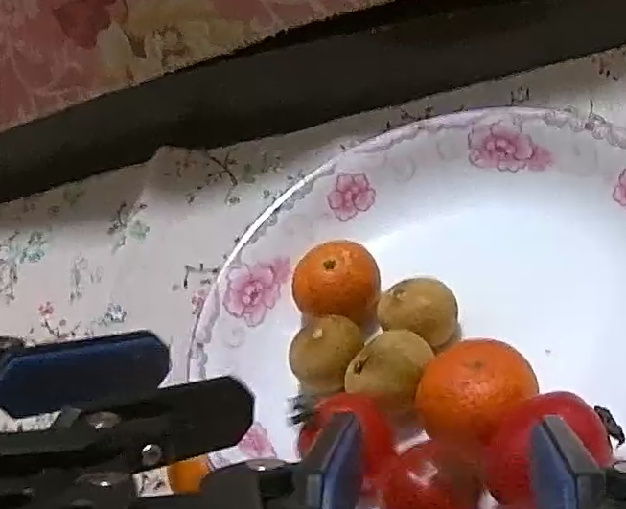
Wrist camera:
Operator: which is deeper the surface at [424, 288] or the surface at [373, 58]
Robot: The surface at [373, 58].
Operator: Give the depth of the surface at [46, 263] relative to the camera. Answer in inches. Write numbers in words.
Robot: Fifteen inches.
Operator: In this picture, how far from the camera is the surface at [90, 312] in inches? Write numbers in words.
Robot: Thirteen inches.
Operator: Give me the depth of the surface at [546, 268]. Answer in inches. Write numbers in words.
Robot: Ten inches.
Operator: Length of the straight line joining the surface at [256, 284] and the surface at [46, 263] in inches? Write numbers in words.
Robot: Seven inches.
Operator: Which is more close to camera, the surface at [283, 22] or the surface at [256, 284]?
Robot: The surface at [256, 284].
Operator: Please determine how far apart the surface at [90, 312] and the surface at [546, 268] are. Answer in inches. Write numbers in words.
Robot: Nine inches.
Operator: Give an estimate of the distance between the surface at [283, 22] and the surface at [373, 58]. Answer in inches. Write numbers in words.
Robot: Two inches.
